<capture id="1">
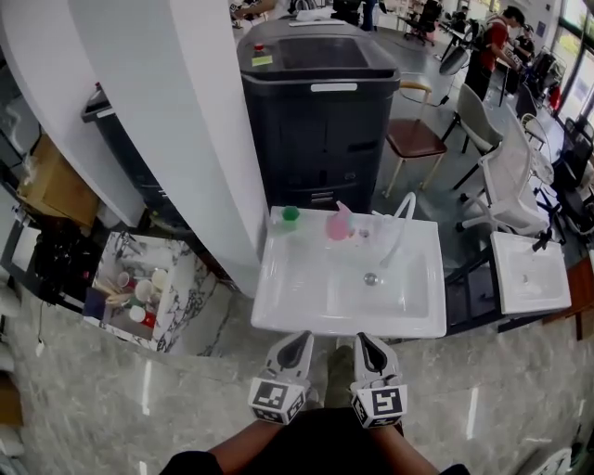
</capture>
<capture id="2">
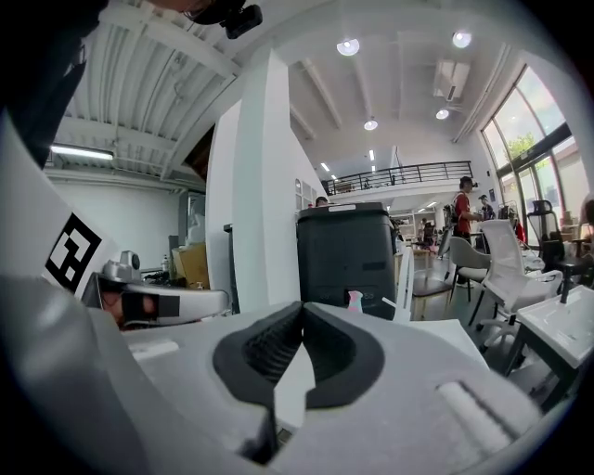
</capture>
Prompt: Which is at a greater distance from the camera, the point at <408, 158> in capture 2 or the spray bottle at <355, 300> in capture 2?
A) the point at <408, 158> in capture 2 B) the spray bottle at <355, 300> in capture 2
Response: A

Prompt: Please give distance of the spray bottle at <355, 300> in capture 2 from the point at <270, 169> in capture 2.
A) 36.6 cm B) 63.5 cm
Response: B

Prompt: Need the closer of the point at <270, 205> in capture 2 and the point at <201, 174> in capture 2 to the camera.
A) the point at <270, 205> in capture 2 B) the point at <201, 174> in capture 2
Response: A

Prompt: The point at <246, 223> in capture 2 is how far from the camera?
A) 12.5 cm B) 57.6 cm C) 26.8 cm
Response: B

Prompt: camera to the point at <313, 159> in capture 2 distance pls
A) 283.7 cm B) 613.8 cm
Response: B

